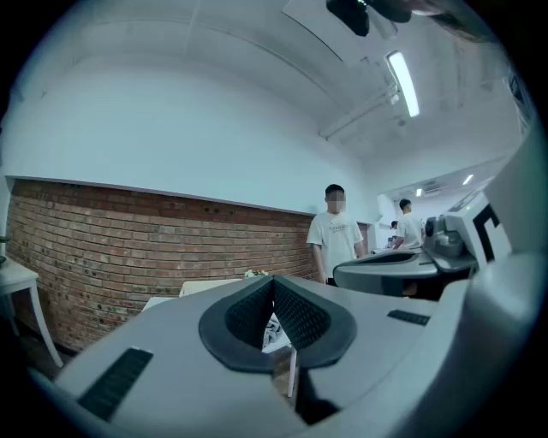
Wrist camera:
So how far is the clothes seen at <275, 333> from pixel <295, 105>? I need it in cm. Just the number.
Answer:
243.2
